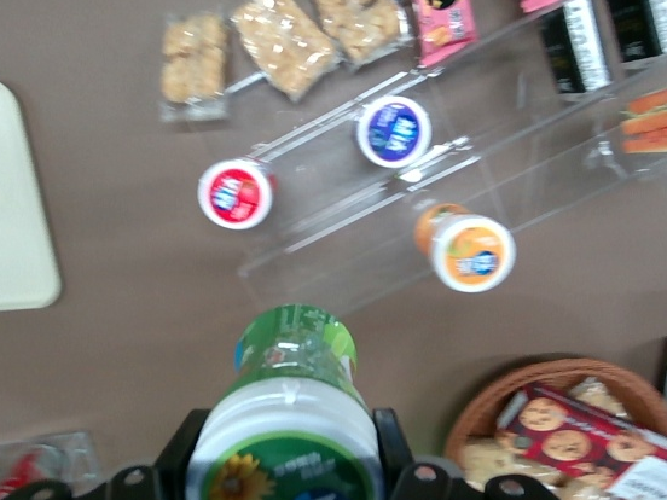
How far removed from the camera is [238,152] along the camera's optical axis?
0.53 m

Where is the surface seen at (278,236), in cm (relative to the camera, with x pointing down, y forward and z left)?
(-1.6, 55.6, 6.6)

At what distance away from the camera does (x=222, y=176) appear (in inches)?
14.54

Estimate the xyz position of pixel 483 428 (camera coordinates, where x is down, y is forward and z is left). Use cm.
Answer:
(23.5, 60.6, -19.8)

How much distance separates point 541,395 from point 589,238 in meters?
0.20

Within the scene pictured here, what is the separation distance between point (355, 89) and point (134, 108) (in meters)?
0.25

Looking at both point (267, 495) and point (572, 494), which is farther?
point (572, 494)

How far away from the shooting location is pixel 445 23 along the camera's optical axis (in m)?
0.45

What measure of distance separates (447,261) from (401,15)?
0.893 ft

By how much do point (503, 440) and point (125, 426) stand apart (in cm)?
49.0

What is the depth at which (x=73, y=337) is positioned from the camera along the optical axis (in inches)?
22.69

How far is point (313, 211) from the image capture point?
55.0cm

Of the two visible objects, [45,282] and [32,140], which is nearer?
[32,140]

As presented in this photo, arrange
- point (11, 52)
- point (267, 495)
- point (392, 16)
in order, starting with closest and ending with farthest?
point (267, 495)
point (392, 16)
point (11, 52)

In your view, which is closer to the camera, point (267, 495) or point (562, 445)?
point (267, 495)

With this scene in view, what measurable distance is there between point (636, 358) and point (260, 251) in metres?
0.51

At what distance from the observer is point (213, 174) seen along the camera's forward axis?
369mm

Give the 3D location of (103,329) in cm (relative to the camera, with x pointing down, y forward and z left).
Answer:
(10.0, 57.5, 29.0)

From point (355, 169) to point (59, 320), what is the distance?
1.350 feet

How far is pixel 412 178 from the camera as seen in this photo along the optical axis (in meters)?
0.54

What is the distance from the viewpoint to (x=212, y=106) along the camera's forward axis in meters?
0.48

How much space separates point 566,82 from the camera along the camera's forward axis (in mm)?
414

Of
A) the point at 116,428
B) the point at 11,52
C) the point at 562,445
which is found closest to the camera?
the point at 11,52
